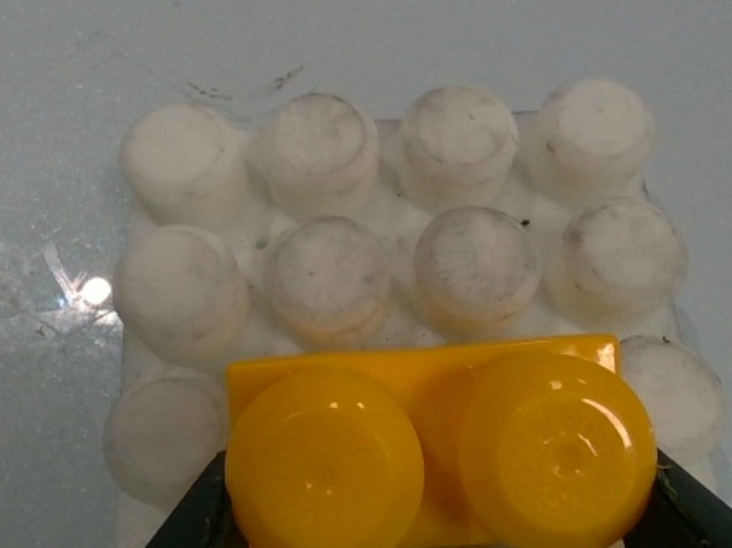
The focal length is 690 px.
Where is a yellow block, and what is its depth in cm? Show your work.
Pixel: (369, 455)
Opposite edges: (228, 470), (653, 441)
Apparent size = sqrt((653 - 228)**2 + (470 - 441)**2) = 426 px
Real size ~ 5.1 cm
Distance = focal length * real size / apparent size = 690 * 5.1 / 426 = 8.3 cm
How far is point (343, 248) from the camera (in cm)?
13.4
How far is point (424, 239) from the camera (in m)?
0.137
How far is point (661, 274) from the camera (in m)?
0.131
